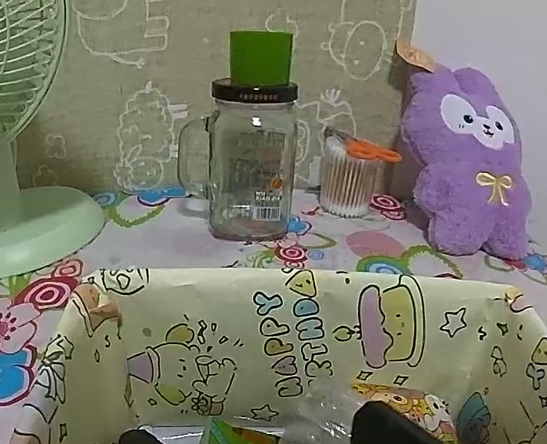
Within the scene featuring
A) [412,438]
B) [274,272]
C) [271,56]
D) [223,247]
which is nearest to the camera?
[412,438]

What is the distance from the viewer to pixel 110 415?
173 millimetres

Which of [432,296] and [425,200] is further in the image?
[425,200]

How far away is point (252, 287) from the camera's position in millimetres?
186

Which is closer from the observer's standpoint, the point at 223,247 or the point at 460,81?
the point at 223,247

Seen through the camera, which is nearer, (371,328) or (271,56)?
(371,328)

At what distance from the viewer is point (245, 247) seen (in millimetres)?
420

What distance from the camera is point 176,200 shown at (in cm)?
51.0

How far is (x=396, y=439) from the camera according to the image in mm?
91

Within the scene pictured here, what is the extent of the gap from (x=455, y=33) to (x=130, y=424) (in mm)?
529

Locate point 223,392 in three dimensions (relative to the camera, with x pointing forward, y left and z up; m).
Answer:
(0.201, 0.022, -0.076)

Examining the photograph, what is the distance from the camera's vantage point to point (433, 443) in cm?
8.2

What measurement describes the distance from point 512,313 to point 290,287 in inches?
4.01

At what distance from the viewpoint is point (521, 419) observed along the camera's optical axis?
169mm

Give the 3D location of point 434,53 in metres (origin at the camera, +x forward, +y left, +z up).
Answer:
(0.513, -0.185, 0.209)

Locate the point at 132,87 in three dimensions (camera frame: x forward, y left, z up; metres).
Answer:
(0.496, 0.149, 0.156)

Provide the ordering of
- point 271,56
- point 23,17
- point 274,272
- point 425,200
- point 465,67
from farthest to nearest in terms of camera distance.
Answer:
1. point 465,67
2. point 425,200
3. point 271,56
4. point 23,17
5. point 274,272

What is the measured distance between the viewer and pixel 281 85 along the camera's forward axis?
0.389m

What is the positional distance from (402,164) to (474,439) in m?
0.374

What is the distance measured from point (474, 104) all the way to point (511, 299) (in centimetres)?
33.5

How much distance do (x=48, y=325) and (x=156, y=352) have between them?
0.156 metres

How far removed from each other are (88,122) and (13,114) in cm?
20.2

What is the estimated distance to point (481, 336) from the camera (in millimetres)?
206
